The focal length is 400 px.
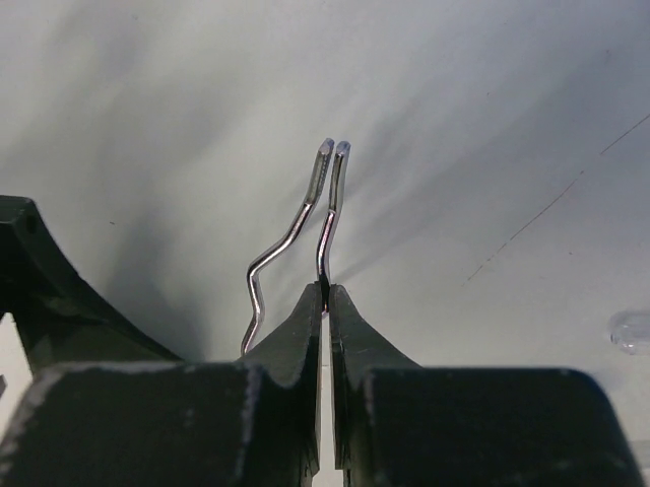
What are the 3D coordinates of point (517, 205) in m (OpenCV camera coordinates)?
(0.081, -0.017, 0.169)

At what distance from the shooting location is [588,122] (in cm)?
15.8

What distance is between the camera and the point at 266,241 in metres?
0.199

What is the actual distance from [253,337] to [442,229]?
0.112m

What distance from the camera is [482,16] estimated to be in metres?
0.159

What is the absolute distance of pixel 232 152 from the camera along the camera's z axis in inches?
7.63

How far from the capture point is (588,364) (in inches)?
6.90

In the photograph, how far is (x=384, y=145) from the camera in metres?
0.177

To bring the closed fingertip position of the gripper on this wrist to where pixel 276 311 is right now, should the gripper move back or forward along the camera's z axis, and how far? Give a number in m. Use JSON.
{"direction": "forward", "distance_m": 0.056}

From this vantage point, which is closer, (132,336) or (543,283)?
(543,283)

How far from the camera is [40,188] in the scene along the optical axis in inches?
8.79

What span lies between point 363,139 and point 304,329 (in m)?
0.108

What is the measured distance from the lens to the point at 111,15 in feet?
0.636

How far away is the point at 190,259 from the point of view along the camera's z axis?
0.210 meters

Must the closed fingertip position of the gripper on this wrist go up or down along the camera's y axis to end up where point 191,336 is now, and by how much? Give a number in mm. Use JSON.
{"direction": "down", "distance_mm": 33}

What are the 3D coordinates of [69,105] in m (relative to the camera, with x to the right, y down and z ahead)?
(-0.138, -0.075, 0.209)

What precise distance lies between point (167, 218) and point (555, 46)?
194 mm

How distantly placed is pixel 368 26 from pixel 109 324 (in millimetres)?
180

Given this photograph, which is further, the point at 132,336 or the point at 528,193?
the point at 132,336

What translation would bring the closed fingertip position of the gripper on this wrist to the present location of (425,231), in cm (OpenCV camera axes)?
(4.4, -2.3, 3.1)

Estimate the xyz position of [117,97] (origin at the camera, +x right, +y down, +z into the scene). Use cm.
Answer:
(-10.9, -7.6, 20.2)

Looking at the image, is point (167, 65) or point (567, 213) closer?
point (567, 213)

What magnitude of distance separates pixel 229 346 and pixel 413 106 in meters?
0.153

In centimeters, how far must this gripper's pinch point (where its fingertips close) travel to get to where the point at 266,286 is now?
6.2

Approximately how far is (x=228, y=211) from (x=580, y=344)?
176 millimetres
